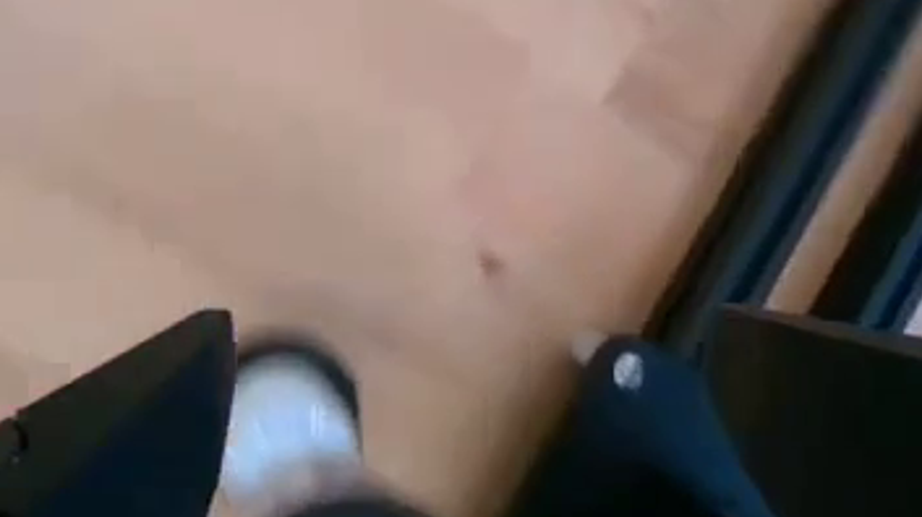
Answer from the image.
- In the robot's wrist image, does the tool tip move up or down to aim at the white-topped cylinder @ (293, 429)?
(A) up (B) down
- (B) down
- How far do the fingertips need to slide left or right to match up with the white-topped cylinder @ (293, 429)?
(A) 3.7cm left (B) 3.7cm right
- (A) 3.7cm left
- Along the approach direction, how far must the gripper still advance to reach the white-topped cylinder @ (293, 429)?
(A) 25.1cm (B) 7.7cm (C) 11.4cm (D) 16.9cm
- (B) 7.7cm
